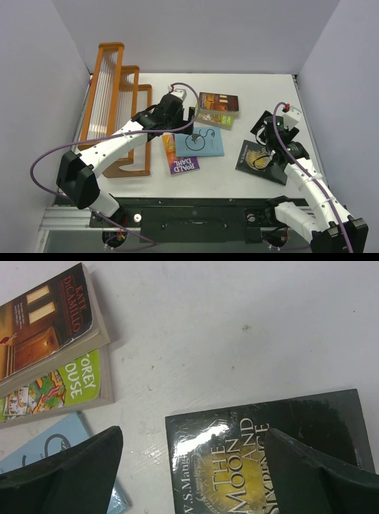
measured fingertip distance to the gold emblem @ (236, 481): 15.7 centimetres.
